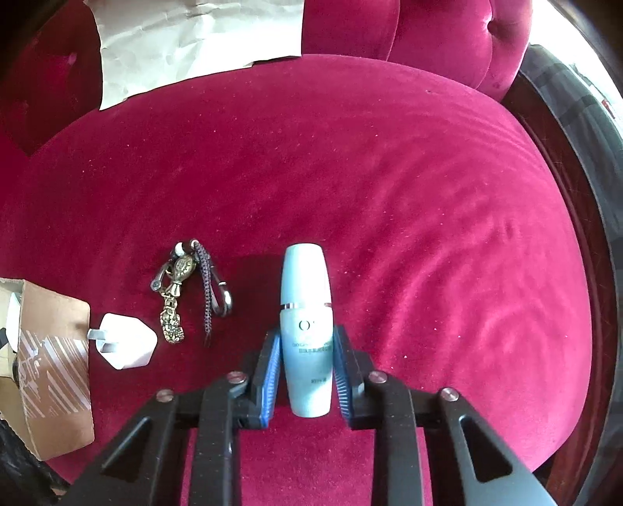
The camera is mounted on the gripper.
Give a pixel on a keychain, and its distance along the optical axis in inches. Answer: (x=183, y=267), 5.0 inches
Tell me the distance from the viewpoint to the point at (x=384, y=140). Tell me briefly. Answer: 6.7 inches or so.
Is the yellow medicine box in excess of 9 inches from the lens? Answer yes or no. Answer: I don't see a yellow medicine box.
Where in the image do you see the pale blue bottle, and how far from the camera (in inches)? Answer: (x=306, y=319), 4.3 inches
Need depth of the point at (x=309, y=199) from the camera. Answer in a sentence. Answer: It's about 6.0 inches away.
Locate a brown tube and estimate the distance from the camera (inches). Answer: No brown tube in view, so I can't say.
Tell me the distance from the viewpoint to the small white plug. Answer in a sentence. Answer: It's roughly 3.9 inches from the lens.
